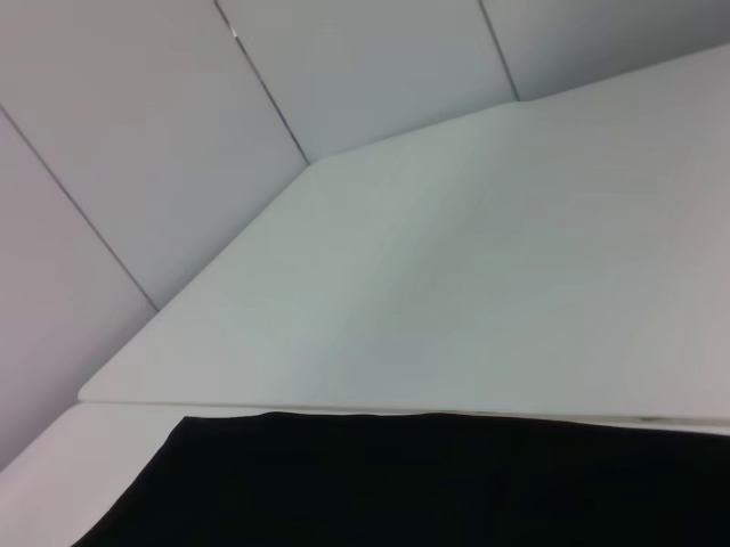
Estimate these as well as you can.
the point at x=176, y=214/the point at x=398, y=275 farther from lens = the point at x=176, y=214
the point at x=495, y=277/the pale panelled wall at x=343, y=92 farther from lens = the pale panelled wall at x=343, y=92
the point at x=297, y=313/the point at x=640, y=26 farther from lens = the point at x=640, y=26
